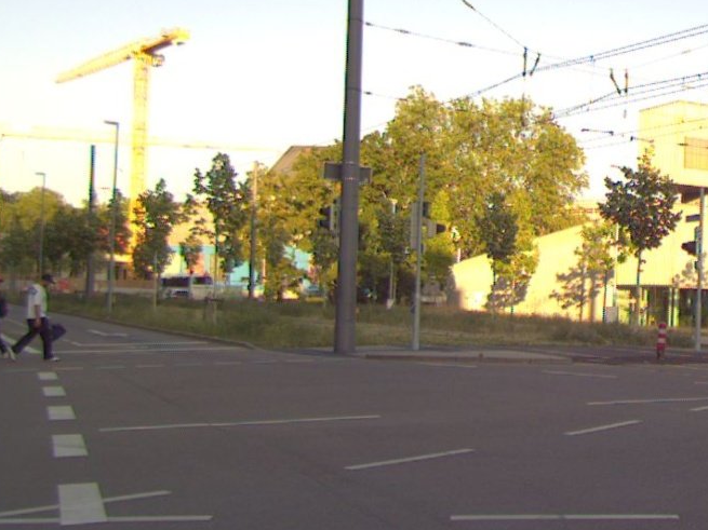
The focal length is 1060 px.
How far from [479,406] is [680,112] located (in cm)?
5345

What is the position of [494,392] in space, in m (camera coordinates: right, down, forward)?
(1.92, 1.69, 14.69)

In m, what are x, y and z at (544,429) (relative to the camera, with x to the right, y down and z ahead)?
(1.93, 1.62, 10.77)

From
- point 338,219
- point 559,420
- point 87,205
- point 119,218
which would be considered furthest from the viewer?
point 87,205

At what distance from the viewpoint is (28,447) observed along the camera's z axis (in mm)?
10046

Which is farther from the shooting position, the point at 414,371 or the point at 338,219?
the point at 338,219

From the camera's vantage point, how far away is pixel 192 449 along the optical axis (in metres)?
9.85

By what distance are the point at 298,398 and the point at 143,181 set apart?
36.9 metres

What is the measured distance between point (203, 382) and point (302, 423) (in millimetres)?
5034

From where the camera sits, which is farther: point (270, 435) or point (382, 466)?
point (270, 435)

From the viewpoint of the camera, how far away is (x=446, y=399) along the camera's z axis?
1362 cm

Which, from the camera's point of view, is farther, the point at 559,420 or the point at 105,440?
the point at 559,420

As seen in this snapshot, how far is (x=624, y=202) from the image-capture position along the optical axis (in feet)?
110

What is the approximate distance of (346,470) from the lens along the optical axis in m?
8.65

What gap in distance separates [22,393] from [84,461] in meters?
5.94

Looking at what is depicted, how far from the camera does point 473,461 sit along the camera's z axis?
892cm

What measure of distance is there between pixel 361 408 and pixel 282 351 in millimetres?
10057

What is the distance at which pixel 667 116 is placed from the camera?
62.5m

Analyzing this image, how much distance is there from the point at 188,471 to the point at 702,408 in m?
6.65

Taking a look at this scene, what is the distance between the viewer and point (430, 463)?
347 inches

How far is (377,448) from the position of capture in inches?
383

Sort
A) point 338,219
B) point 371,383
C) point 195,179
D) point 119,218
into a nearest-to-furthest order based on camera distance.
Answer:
point 371,383 < point 338,219 < point 195,179 < point 119,218

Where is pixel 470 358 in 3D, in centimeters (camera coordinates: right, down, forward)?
(224, 173, 2060)
